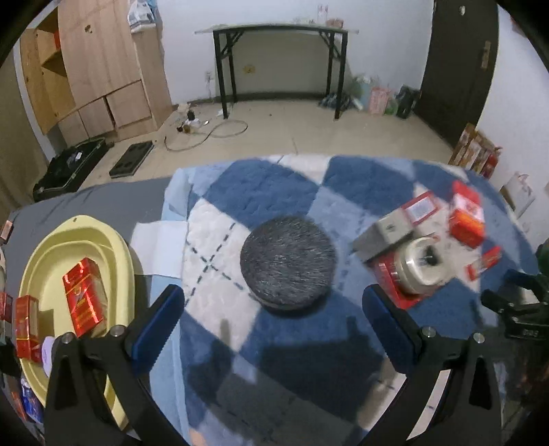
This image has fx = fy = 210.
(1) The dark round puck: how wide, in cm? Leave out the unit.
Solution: 6.6
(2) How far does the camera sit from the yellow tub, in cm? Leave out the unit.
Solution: 17.2
